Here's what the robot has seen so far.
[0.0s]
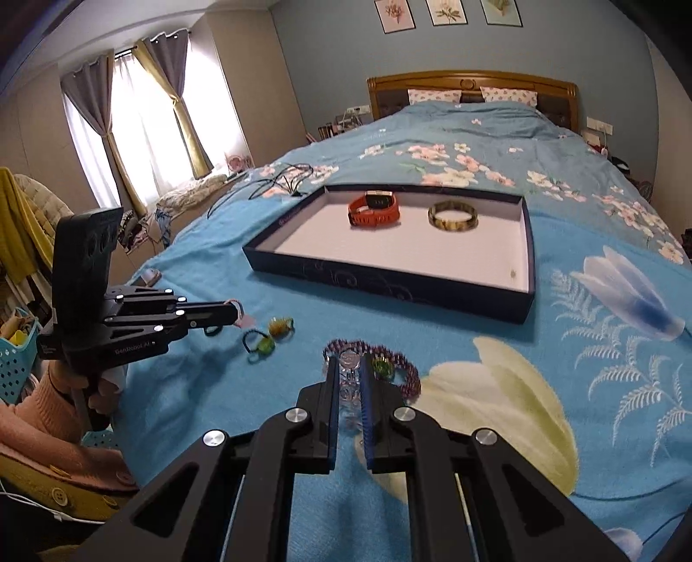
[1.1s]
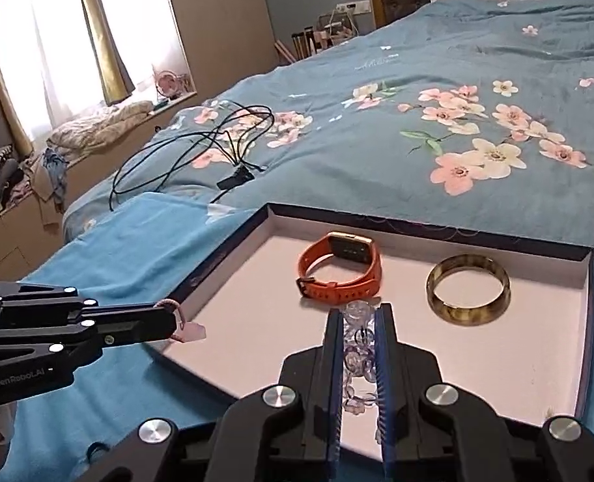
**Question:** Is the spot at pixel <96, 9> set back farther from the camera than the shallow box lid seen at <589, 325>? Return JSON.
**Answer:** {"estimate": true}

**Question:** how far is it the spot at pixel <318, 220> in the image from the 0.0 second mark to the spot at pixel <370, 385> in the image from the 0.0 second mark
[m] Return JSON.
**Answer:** {"estimate_m": 0.312}

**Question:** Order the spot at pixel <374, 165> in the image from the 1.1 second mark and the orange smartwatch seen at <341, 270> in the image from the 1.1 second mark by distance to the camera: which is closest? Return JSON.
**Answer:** {"estimate": "orange smartwatch seen at <341, 270> in the image from the 1.1 second mark"}

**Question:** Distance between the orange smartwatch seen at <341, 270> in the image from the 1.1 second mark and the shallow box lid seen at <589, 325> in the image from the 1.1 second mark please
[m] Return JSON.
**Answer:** {"estimate_m": 0.199}

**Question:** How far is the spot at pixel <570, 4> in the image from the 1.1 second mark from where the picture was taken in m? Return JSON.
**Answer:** {"estimate_m": 1.207}

